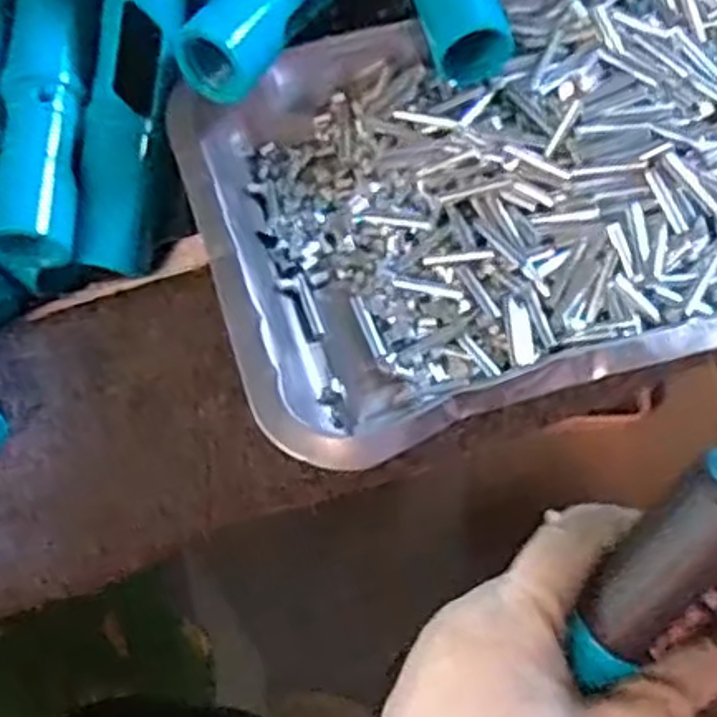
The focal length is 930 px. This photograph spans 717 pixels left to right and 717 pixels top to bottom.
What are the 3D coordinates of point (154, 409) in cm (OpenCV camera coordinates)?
(-7.6, 2.2, 37.3)

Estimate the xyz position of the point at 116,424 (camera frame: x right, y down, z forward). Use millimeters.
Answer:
(-90, 28, 372)

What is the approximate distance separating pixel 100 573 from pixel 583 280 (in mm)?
219

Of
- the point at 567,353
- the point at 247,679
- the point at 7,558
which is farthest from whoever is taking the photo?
the point at 247,679

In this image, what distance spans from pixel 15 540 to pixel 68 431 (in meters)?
0.046

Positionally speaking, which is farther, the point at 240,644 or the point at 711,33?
the point at 240,644

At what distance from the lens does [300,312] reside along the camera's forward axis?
0.370m

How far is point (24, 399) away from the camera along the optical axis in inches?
14.90

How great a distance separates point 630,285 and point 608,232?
0.022 metres

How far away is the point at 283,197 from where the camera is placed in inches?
15.58

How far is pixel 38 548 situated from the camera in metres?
0.368

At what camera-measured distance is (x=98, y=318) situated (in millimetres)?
392

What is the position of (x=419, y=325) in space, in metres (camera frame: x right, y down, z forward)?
(0.025, -0.011, 0.358)

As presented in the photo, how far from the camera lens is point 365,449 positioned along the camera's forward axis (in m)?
0.319

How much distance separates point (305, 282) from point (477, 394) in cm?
8.9

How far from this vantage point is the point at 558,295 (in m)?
0.348

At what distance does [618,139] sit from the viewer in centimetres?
36.0

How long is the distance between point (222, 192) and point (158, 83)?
0.167 ft

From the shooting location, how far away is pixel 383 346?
356 millimetres

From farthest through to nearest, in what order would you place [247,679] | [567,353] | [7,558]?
[247,679] > [7,558] > [567,353]

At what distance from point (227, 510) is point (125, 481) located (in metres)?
0.040

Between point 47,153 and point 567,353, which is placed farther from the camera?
point 47,153

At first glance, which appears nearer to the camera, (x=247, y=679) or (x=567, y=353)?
(x=567, y=353)
